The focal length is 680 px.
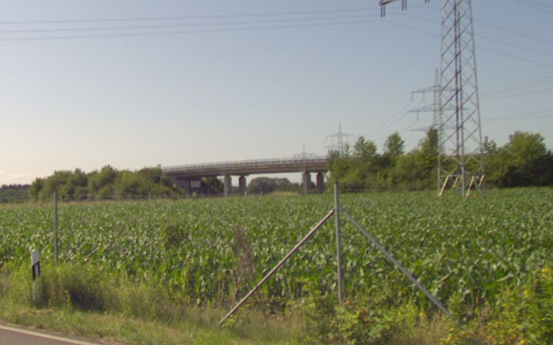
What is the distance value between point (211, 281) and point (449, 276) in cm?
428

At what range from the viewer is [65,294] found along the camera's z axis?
10.1m

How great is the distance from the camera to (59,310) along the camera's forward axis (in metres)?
9.90

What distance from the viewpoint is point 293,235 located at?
24.1m

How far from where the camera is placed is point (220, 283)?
1362 centimetres

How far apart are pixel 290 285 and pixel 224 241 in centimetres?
1185

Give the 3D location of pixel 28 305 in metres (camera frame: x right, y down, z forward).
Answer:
(-3.85, 2.03, 10.15)

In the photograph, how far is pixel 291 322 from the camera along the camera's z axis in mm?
11282

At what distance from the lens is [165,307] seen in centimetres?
962

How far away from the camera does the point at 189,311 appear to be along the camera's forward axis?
9241 millimetres

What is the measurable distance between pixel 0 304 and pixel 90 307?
1901mm

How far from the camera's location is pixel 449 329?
8897 millimetres

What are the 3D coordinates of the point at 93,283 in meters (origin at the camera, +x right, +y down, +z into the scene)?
(-2.84, 1.69, 10.38)

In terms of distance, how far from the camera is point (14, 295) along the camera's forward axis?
10604mm

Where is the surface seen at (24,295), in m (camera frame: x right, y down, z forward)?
(-4.06, 1.95, 10.54)

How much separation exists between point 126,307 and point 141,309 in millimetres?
240

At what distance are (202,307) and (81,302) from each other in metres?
2.14
